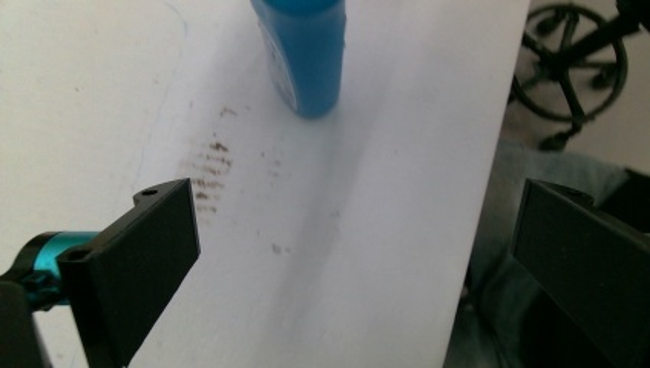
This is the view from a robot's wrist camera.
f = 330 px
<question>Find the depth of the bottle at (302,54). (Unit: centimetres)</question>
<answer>Close to 18.2 centimetres.</answer>
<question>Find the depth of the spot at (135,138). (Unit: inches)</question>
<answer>Depth: 11.6 inches.</answer>
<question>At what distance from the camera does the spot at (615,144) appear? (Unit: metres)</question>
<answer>It's about 0.962 metres away.</answer>
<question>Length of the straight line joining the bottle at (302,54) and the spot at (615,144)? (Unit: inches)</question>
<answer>Roughly 45.7 inches.</answer>
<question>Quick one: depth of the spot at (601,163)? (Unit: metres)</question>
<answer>Roughly 0.408 metres.</answer>
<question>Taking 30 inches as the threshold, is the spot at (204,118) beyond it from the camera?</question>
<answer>No</answer>
